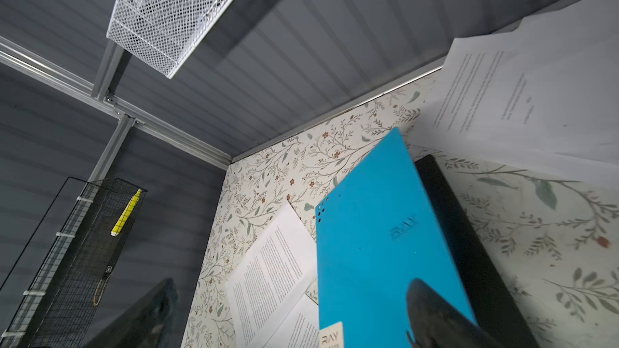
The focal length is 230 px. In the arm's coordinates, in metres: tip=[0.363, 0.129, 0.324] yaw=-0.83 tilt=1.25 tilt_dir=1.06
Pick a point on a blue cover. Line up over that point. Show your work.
Blue cover: pixel (381, 245)
Where the gripper would land: (466, 327)
Gap right in the picture ≈ -0.042 m
Gap up in the picture ≈ 0.080 m
Picture right, in the arm's axes = (cos(yaw), sin(yaw)) = (cos(-0.83), sin(-0.83)) = (0.675, -0.738)
Picture up, in the arm's axes = (-sin(yaw), cos(yaw)) = (0.738, 0.675)
Move = gap right · picture right + gap up · picture up = -0.042 · (0.675, -0.738) + 0.080 · (0.738, 0.675) = (0.031, 0.085) m
Goal = tip + move = (0.363, 0.129) + (0.031, 0.085) = (0.394, 0.214) m
Distance to move = √(0.031² + 0.085²) = 0.090 m
Lined up before moving (within 0.02 m)? 0.090 ≥ 0.02, so no
